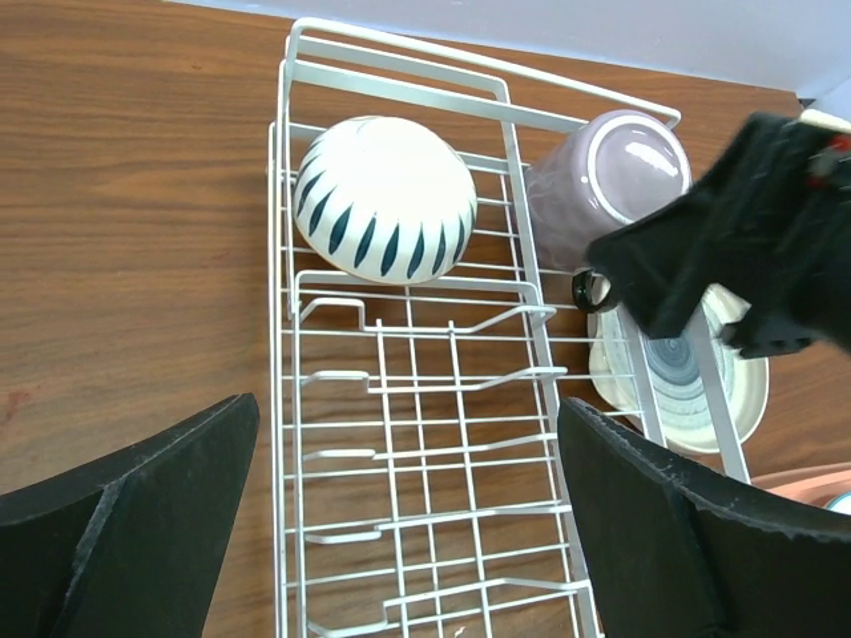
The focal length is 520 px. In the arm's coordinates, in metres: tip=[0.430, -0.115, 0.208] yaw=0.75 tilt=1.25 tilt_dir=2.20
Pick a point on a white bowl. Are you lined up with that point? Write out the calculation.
White bowl: at (386, 192)
Where the gripper would land, going straight down: (310, 473)
Offset right in the image: about 0.013 m
Offset up in the image: about 0.136 m
Image right, in the arm's axes = (cos(yaw), sin(yaw)) = (cos(0.75), sin(0.75)) = (0.732, 0.682)
Image up, in the arm's axes = (-sin(yaw), cos(yaw)) = (-0.682, 0.732)
Move = offset right * image right + offset up * image up = 0.013 * (0.732, 0.682) + 0.136 * (-0.682, 0.732) = (-0.083, 0.108) m
New position = tip + move = (0.430, -0.115) + (-0.083, 0.108) = (0.347, -0.007) m
Distance to move = sqrt((-0.083)^2 + 0.108^2) = 0.136 m
Lined up (within 0.02 m)? 0.136 >= 0.02, so no
